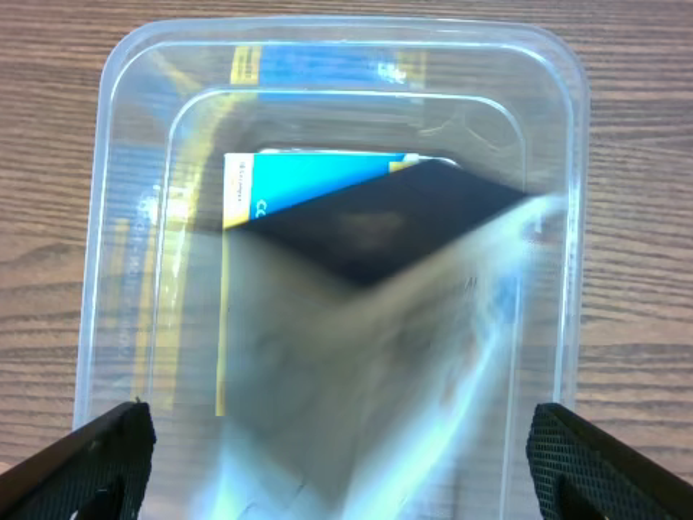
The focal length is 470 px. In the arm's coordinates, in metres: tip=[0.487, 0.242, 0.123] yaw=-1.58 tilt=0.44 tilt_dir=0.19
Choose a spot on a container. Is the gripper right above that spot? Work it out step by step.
Container: pixel (458, 91)
Spot straight below the gripper: (359, 335)
Error right in the picture ≈ 0.043 m
Error up in the picture ≈ 0.111 m
Picture right, in the arm's axes = (cos(yaw), sin(yaw)) = (cos(-1.58), sin(-1.58)) = (-0.009, -1.000)
Picture up, in the arm's axes = (-sin(yaw), cos(yaw)) = (1.000, -0.009)
Move = error right * picture right + error up * picture up = 0.043 * (-0.009, -1.000) + 0.111 * (1.000, -0.009) = (0.111, -0.044) m
Target = tip + move = (0.487, 0.242) + (0.111, -0.044) = (0.598, 0.198) m
Length of the move = sqrt(0.111^2 + (-0.044)^2) = 0.119 m
Lined up (within 0.02 m)? 0.119 >= 0.02, so no
